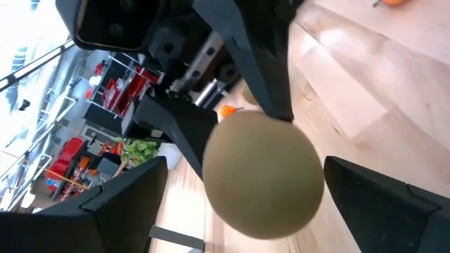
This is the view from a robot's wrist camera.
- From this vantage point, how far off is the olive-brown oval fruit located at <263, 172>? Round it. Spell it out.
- eight centimetres
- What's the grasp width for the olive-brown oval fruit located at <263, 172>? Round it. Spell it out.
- five centimetres
